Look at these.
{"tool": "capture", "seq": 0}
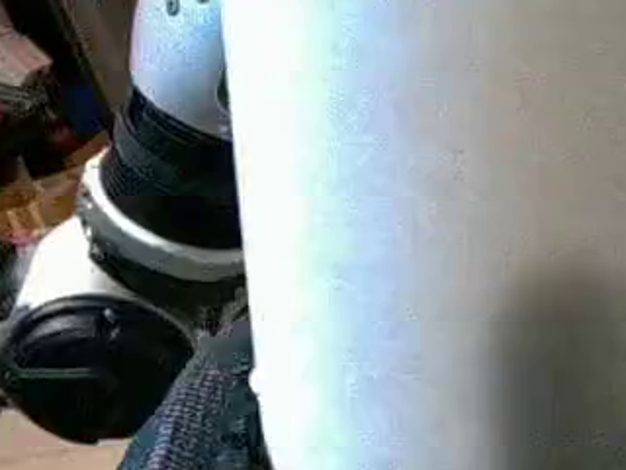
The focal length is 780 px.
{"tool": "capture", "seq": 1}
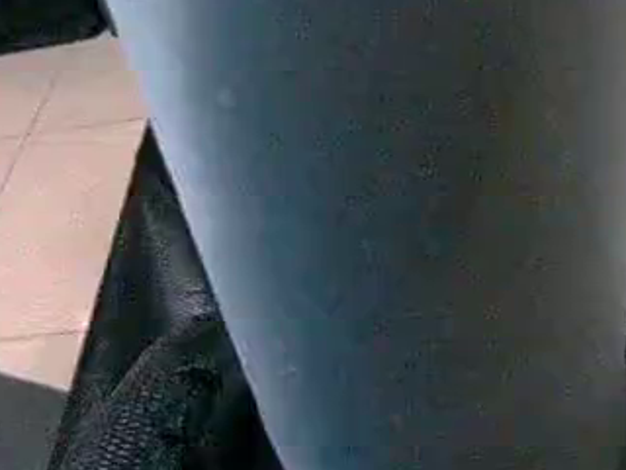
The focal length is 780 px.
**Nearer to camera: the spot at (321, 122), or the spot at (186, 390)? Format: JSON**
{"answer": "spot at (321, 122)"}

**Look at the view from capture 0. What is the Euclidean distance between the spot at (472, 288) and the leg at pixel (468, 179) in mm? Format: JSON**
{"answer_mm": 9}

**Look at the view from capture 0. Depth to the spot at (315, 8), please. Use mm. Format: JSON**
{"answer_mm": 59}

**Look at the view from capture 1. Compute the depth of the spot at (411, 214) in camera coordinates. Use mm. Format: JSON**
{"answer_mm": 60}

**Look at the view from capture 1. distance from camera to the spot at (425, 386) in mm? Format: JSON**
{"answer_mm": 69}

